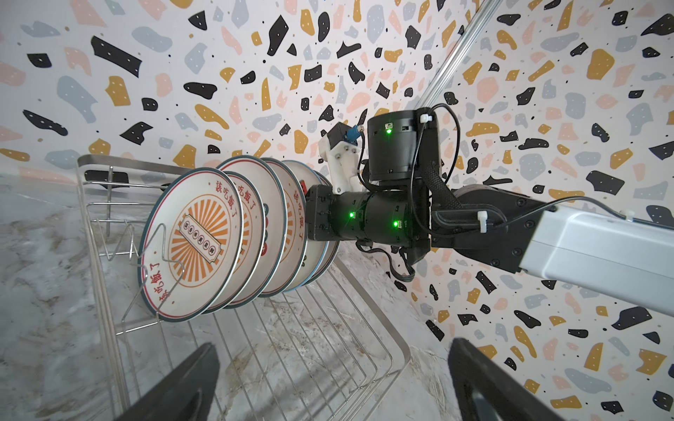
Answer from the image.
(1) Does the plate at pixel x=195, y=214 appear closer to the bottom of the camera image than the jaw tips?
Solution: No.
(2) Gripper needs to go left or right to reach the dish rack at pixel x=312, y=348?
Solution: Left.
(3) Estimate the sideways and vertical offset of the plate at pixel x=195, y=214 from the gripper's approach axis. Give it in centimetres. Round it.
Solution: Left 18 centimetres / down 5 centimetres.
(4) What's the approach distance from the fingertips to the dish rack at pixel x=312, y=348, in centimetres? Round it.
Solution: 19 centimetres.
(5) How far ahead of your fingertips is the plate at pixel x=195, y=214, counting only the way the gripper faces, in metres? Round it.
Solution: 0.22 metres.
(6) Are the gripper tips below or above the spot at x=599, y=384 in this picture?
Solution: Above.
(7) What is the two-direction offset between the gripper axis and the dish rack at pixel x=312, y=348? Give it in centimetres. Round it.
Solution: Left 3 centimetres / down 27 centimetres.
